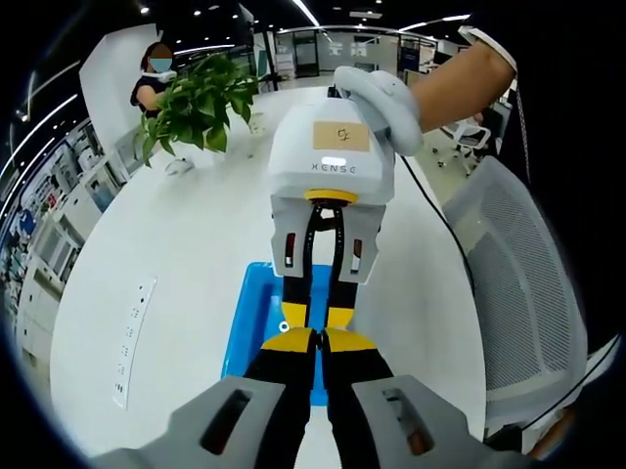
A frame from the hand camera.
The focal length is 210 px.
(1) The spot at pixel (280, 326) is how far from the camera? [millimetres] Number only.
Solution: 253
(2) Which is nearer in depth, the spot at pixel (314, 208) or the spot at pixel (234, 263)?
Solution: spot at pixel (314, 208)
(3) Find which of the spot at pixel (291, 128) and the spot at pixel (188, 282) lies farther from the camera.
Solution: spot at pixel (188, 282)
(4) In three-dimensional space, how far apart are the spot at pixel (234, 263) and the spot at pixel (291, 128)? [millimetres] Number only.
Solution: 292
